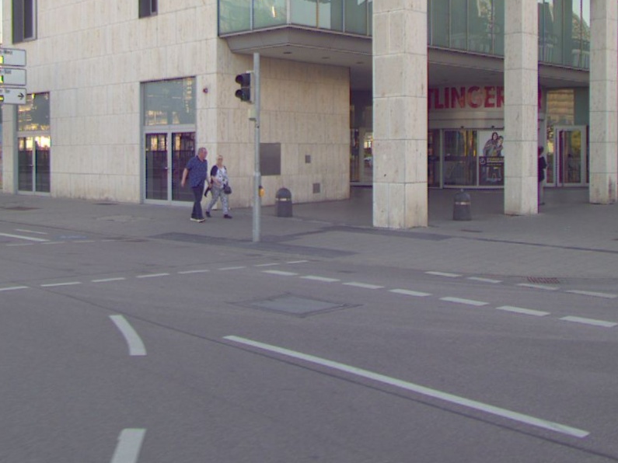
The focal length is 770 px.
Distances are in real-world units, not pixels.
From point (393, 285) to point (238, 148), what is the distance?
1225 centimetres

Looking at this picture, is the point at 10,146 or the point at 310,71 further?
the point at 10,146

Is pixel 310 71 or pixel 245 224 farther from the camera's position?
pixel 310 71

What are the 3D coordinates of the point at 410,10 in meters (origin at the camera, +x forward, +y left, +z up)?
(16.65, -2.18, 4.59)

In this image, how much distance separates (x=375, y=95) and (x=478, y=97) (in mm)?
15190

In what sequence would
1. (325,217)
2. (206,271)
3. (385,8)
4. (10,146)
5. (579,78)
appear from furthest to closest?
(579,78)
(10,146)
(325,217)
(385,8)
(206,271)

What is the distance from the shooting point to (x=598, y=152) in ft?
80.7

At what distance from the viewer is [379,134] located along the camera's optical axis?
17.3 metres

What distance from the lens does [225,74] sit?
2050 centimetres

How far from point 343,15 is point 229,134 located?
14.1 feet

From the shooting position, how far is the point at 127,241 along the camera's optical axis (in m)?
14.4

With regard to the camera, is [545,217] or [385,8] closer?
[385,8]

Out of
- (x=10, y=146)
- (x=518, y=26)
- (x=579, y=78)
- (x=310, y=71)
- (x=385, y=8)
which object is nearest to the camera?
(x=385, y=8)

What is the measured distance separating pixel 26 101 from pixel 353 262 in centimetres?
1911

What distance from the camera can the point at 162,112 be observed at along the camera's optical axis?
2207 centimetres

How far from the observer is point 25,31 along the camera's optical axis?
2725cm

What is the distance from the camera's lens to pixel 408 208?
17066 millimetres

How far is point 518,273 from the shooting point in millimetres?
11241

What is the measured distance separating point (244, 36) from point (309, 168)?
16.2ft

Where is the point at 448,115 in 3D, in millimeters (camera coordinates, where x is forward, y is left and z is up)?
(31895, -5583, 4568)

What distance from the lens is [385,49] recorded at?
17002mm

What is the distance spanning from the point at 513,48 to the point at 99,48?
12341 millimetres

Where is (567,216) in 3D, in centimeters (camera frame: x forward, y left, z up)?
(1932, -610, 39)
